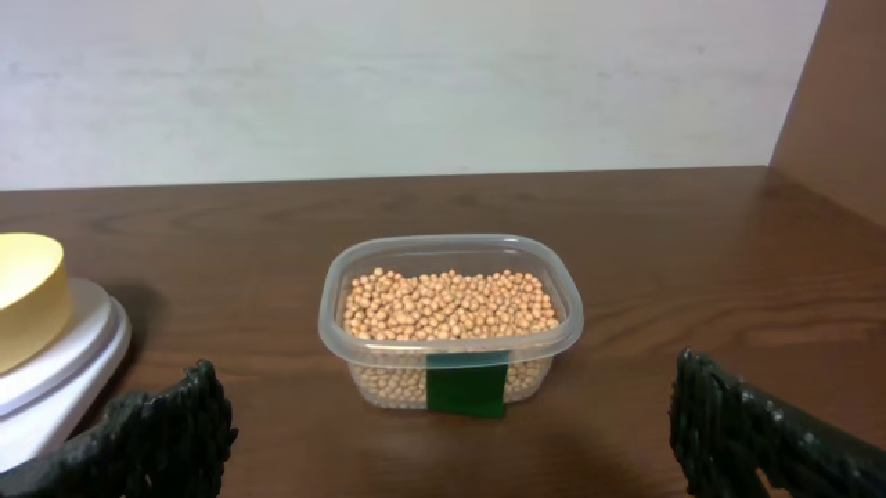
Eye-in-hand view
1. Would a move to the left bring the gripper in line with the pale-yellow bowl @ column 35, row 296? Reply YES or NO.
YES.
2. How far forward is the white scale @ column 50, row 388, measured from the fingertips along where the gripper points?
5.3 inches.
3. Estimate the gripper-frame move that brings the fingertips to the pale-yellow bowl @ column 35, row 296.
9.4 inches to the left, 2.6 inches down, 6.0 inches forward.
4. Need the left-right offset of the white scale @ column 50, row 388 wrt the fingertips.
9.2 inches to the left.
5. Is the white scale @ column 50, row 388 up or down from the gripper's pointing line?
Down.
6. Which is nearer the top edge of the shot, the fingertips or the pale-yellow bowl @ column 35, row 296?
The pale-yellow bowl @ column 35, row 296.
